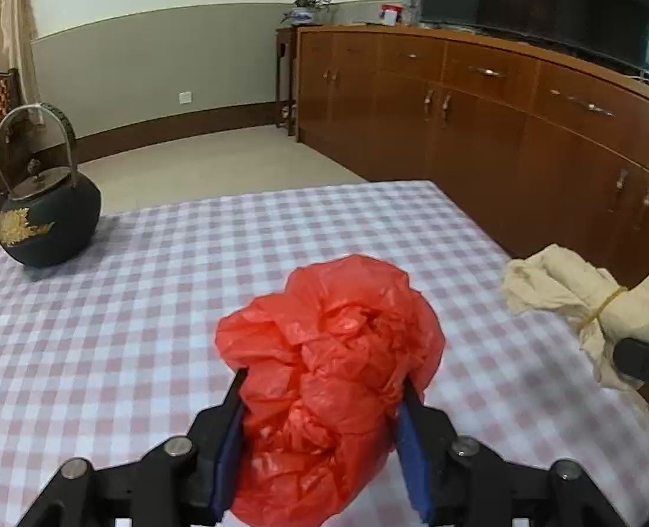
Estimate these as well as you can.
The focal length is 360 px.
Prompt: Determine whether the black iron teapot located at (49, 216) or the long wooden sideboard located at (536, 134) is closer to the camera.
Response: black iron teapot

